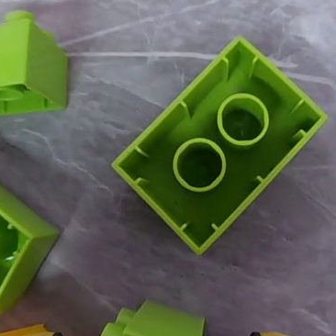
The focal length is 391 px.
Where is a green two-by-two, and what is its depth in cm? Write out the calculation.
Position in the image: (220, 143)
Endpoints: (154, 211), (287, 78)
Span in pixels = √((287 - 154)² + (211 - 78)²) = 188 px
True span ≈ 4.7 cm
Depth = focal length · true span / span in pixels = 391 · 4.7 / 188 = 9.8 cm
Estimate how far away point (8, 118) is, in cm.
13.0
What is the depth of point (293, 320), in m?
0.108
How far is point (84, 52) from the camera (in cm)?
12.8
